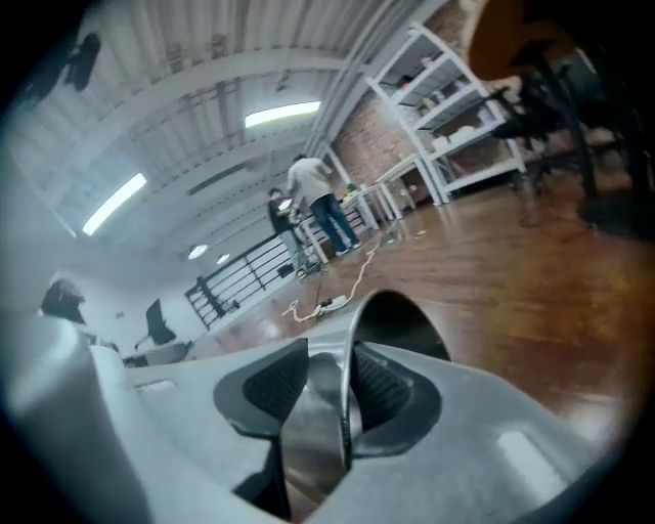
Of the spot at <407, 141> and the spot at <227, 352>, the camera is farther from the spot at <407, 141>.
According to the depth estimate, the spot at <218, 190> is 9.4 ft from the camera.
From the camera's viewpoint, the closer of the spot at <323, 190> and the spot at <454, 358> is the spot at <454, 358>.
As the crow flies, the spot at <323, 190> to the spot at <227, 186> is 8.3 ft.
